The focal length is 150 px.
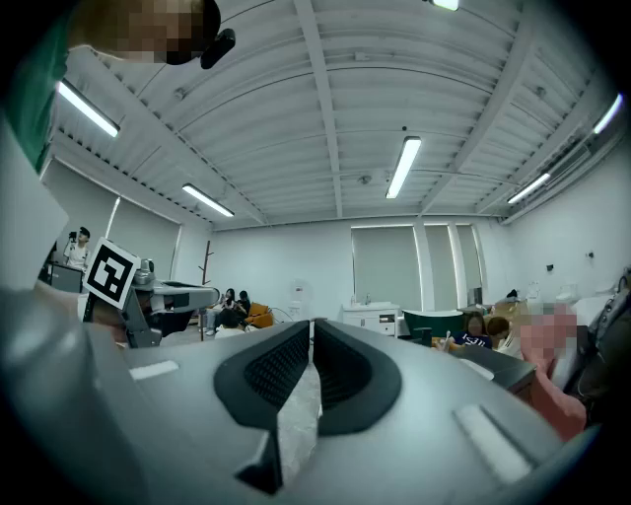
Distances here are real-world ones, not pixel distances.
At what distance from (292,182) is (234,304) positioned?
9.719ft

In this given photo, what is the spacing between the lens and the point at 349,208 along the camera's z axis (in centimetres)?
318.7

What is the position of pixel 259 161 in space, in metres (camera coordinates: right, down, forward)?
(-0.734, -1.218, 1.895)

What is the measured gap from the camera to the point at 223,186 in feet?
7.379

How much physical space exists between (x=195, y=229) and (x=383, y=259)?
4816 millimetres

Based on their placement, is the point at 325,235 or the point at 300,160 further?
the point at 325,235

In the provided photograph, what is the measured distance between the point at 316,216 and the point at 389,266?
1957 mm

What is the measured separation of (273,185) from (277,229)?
138.6 centimetres

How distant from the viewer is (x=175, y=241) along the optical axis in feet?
10.111

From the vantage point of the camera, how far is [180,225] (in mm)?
3187

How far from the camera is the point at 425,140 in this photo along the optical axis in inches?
54.47

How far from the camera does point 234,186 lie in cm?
241.3

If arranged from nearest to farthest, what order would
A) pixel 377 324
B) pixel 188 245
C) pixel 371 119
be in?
pixel 371 119 < pixel 377 324 < pixel 188 245

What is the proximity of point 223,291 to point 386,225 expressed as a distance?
4355 mm

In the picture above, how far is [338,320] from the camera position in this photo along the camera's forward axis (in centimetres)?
286.8

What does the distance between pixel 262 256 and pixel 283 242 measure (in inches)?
24.68

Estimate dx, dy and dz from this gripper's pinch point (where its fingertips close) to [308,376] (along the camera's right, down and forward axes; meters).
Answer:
(-0.036, 1.552, 1.416)

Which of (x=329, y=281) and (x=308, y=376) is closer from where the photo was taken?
(x=308, y=376)

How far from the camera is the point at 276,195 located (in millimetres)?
2735

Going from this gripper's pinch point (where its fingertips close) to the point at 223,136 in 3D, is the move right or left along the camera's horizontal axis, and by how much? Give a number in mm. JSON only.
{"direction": "left", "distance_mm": 1067}

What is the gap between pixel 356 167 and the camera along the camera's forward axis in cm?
201.0

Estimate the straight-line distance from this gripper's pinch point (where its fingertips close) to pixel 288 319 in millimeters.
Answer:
3331

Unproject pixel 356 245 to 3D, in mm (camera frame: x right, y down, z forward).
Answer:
(1001, -47, 3269)

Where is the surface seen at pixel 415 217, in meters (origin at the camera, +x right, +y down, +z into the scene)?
(2.445, -0.699, 3.083)

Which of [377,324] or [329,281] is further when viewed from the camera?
[329,281]

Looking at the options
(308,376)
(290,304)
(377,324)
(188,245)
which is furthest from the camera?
(188,245)

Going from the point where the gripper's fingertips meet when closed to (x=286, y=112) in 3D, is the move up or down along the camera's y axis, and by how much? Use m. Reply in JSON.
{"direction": "up", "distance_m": 1.446}
